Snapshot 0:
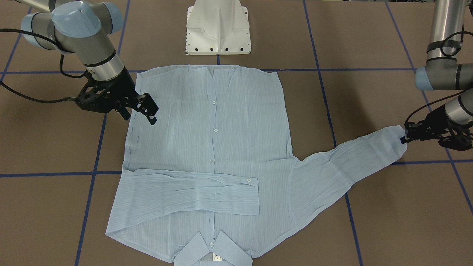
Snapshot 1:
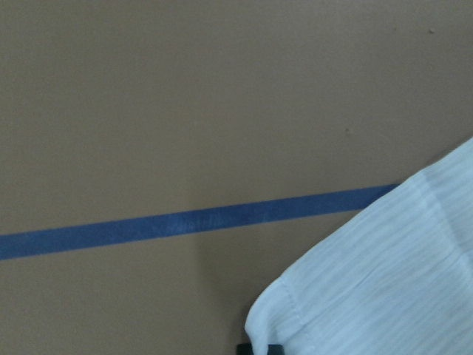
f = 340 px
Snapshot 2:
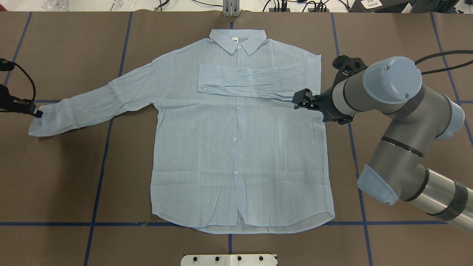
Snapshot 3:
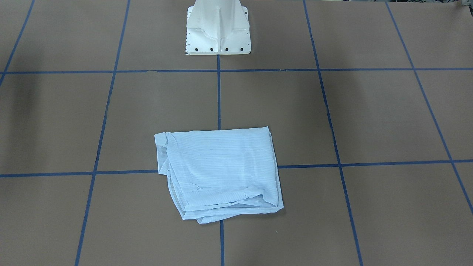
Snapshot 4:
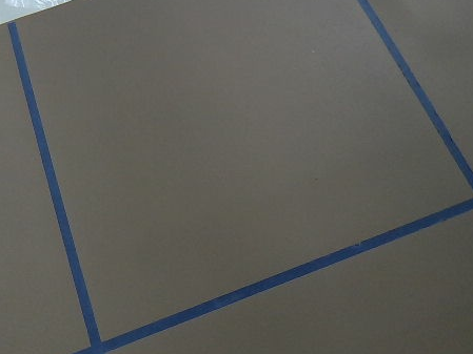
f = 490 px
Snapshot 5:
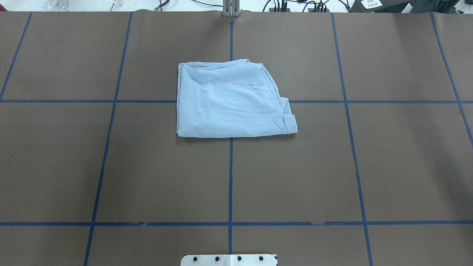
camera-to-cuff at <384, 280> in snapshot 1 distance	6.6 inches
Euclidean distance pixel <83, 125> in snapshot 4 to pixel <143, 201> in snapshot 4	4.5 inches
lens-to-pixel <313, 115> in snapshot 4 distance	21.0 inches
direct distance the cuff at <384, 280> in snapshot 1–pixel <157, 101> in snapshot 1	5.4 inches
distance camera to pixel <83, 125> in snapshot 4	20.9 inches
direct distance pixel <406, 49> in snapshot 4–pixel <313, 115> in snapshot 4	5.3 inches
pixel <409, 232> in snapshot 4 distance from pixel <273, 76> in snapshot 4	8.5 inches
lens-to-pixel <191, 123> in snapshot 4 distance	20.9 inches
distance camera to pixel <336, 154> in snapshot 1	6.6 inches
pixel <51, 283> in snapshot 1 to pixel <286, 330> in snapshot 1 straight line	4.1 inches
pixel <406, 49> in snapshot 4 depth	22.0 inches
